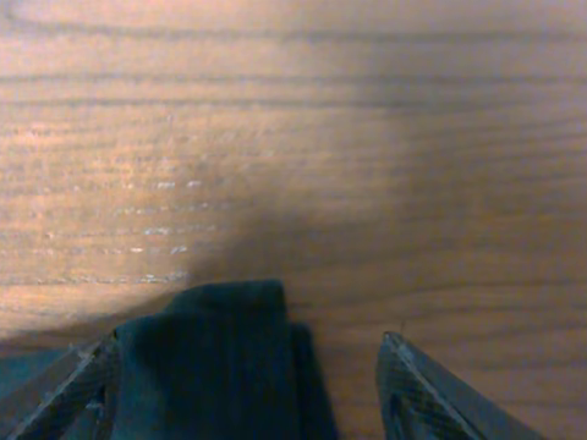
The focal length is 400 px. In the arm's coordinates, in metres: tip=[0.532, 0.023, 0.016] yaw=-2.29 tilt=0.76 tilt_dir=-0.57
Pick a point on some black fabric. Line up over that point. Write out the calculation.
Black fabric: pixel (221, 378)
Where the gripper would land: (259, 361)
Gap right in the image ≈ -0.012 m
Gap up in the image ≈ -0.005 m
Image right, in the arm's axes = (cos(yaw), sin(yaw)) = (cos(-2.29), sin(-2.29)) = (-0.659, -0.752)
Image up, in the arm's axes = (-sin(yaw), cos(yaw)) = (0.752, -0.659)
Move = gap right * image right + gap up * image up = -0.012 * (-0.659, -0.752) + (-0.005) * (0.752, -0.659) = (0.004, 0.012) m
Target = tip + move = (0.532, 0.023) + (0.004, 0.012) = (0.536, 0.035) m
Distance to move = sqrt(0.004^2 + 0.012^2) = 0.013 m
Lined up before moving (within 0.02 m)? 0.013 < 0.02, so yes
